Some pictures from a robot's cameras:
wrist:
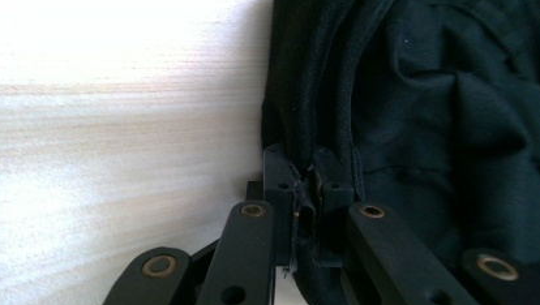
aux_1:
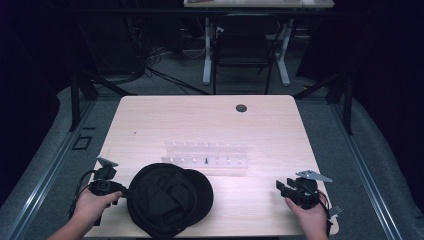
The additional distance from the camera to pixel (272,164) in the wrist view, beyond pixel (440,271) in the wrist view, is 0.042 m.
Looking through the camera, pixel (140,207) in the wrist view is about 0.118 m away.
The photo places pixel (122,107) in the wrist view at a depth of 0.111 m.
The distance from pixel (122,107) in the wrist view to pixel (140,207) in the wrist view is 0.041 m.
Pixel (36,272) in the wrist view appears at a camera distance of 0.105 m.
